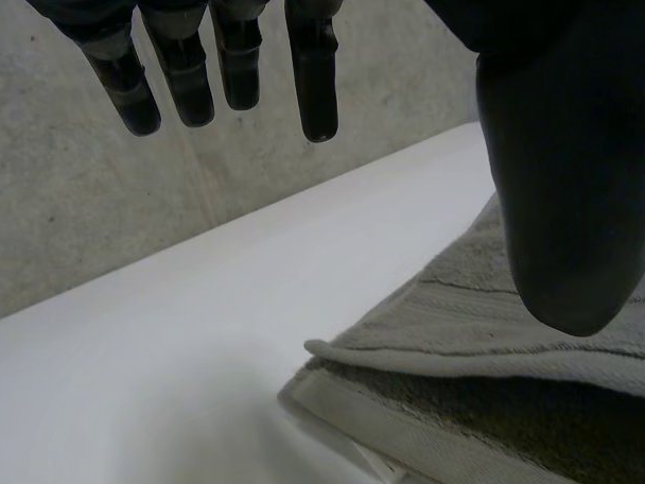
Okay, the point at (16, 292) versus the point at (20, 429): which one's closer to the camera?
Pretty sure it's the point at (20, 429).
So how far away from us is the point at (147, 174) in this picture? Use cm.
I'd say 61.9 centimeters.
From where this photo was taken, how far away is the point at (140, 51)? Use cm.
Somewhere near 58.5 centimeters.
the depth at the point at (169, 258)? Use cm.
Approximately 59.3 centimeters.
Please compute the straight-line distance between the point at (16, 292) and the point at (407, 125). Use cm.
75.0 centimeters or so.
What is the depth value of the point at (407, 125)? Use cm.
I'd say 88.6 centimeters.
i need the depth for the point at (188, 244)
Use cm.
It's about 63.8 centimeters away.
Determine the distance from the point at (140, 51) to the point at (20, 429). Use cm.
I get 50.2 centimeters.
